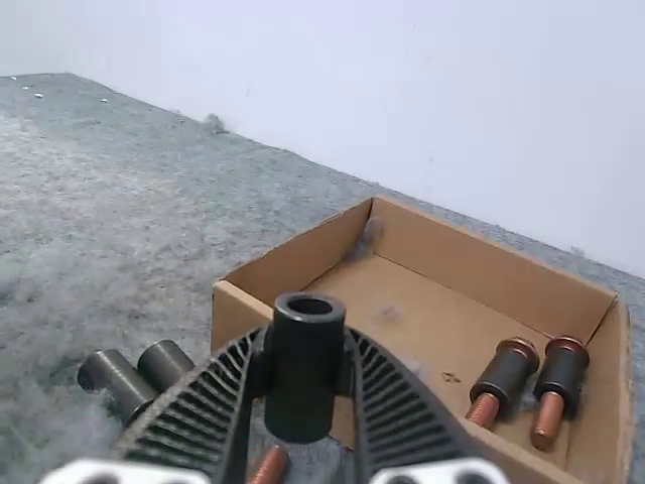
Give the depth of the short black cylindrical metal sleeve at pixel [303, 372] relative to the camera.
about 0.111 meters
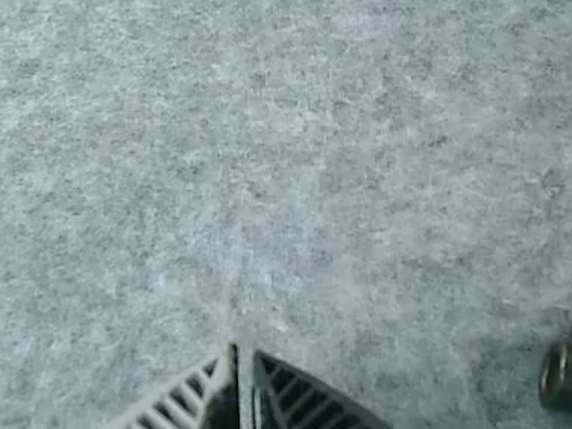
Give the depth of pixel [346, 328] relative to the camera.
about 0.212 meters
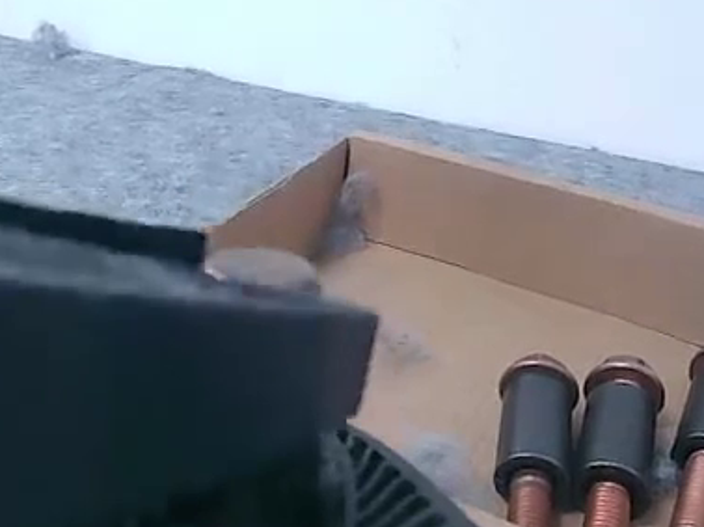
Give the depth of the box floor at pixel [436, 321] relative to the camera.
about 0.271 meters
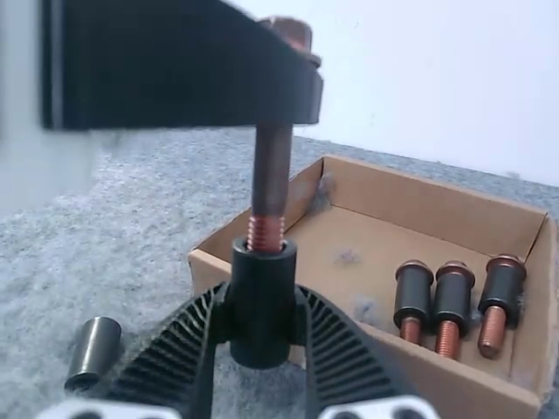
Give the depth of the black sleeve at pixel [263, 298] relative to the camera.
about 0.109 meters
